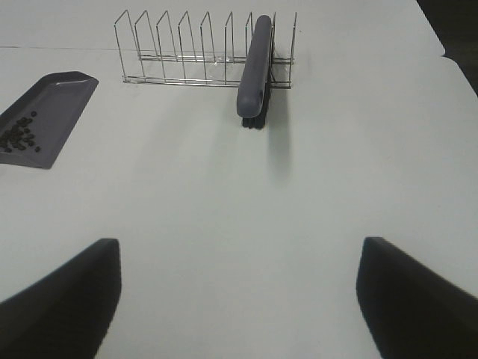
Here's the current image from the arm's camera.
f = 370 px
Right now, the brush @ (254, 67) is 36.9 cm from the gripper tips.
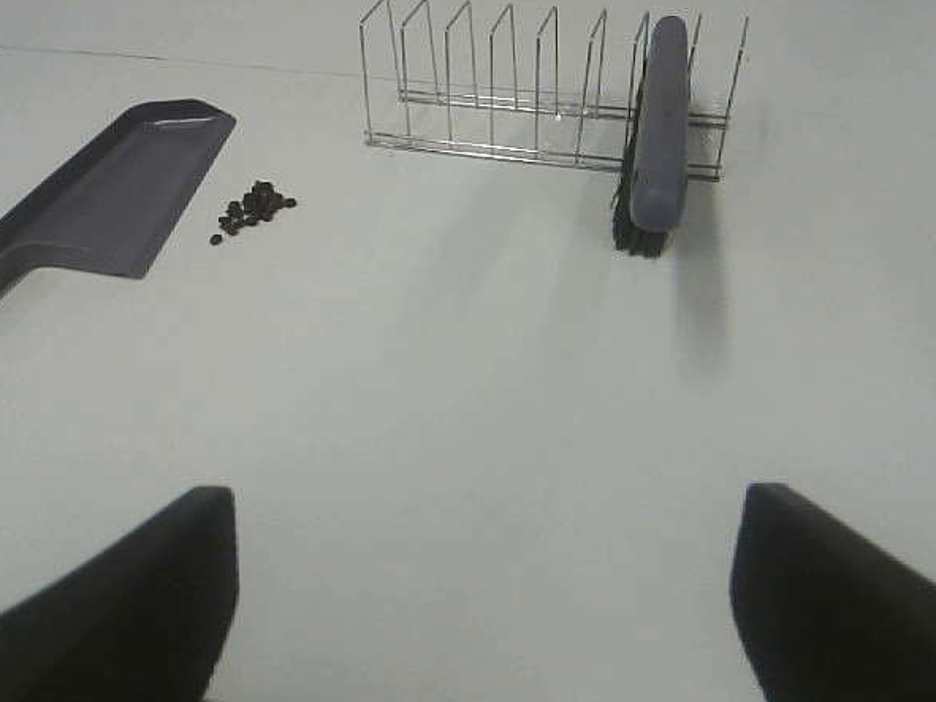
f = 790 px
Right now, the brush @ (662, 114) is 39.9 cm from the gripper tips.
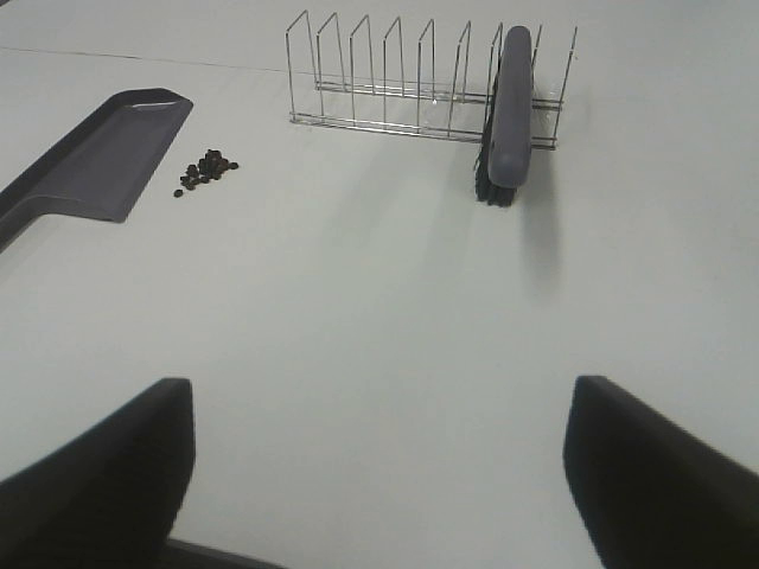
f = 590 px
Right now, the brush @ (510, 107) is 38.5 cm from the gripper tips.
